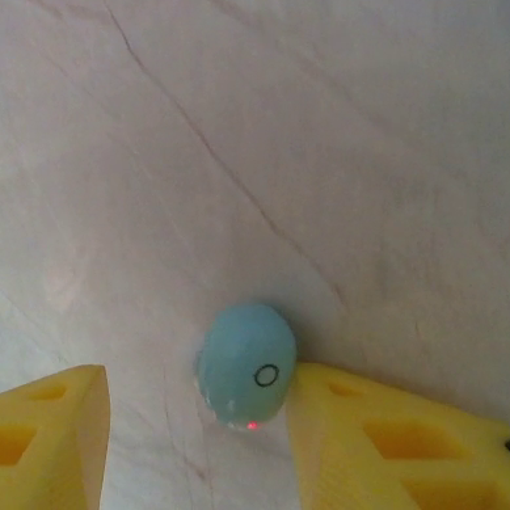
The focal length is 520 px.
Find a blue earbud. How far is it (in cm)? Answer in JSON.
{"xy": [248, 355], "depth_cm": 8.5}
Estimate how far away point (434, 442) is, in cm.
6.8
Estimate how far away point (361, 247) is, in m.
0.077
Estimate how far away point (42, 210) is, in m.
0.117
